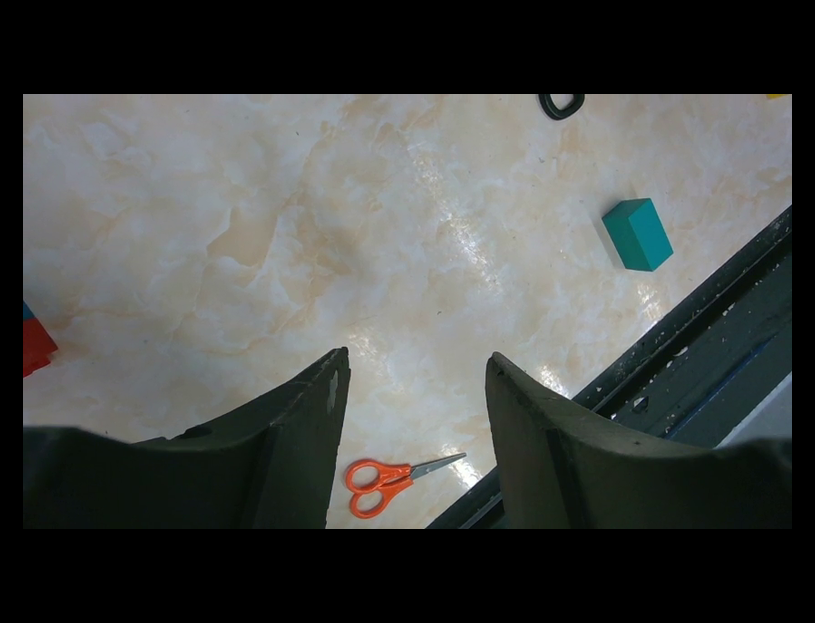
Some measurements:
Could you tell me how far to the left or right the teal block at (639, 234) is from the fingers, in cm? right by 16.4
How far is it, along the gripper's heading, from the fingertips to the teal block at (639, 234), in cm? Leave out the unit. 14.5
